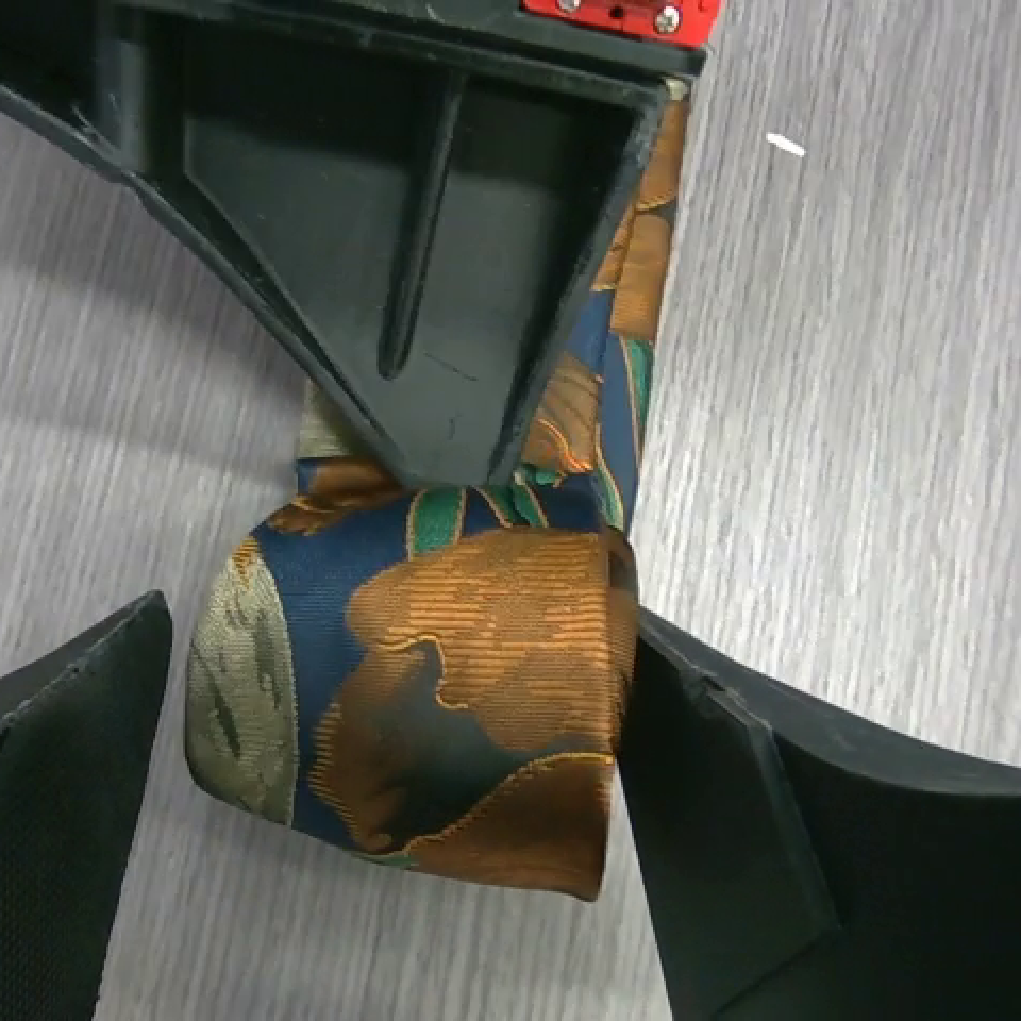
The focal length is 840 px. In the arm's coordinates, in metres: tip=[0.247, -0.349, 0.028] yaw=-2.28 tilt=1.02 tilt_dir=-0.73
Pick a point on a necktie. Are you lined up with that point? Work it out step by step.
Necktie: at (413, 654)
Going straight down, the gripper lands at: (393, 617)
Gap right in the picture ≈ 0.002 m
Gap up in the picture ≈ -0.005 m
Picture right, in the arm's axes = (cos(yaw), sin(yaw)) = (cos(-2.28), sin(-2.28)) = (-0.651, -0.759)
Picture up, in the arm's axes = (-sin(yaw), cos(yaw)) = (0.759, -0.651)
Move = gap right × picture right + gap up × picture up = 0.002 × (-0.651, -0.759) + (-0.005) × (0.759, -0.651) = (-0.005, 0.002) m
Goal = tip + move = (0.247, -0.349) + (-0.005, 0.002) = (0.242, -0.347) m
Length of the move = √((-0.005)² + 0.002²) = 0.005 m
Lined up (within 0.02 m)? 0.005 < 0.02, so yes
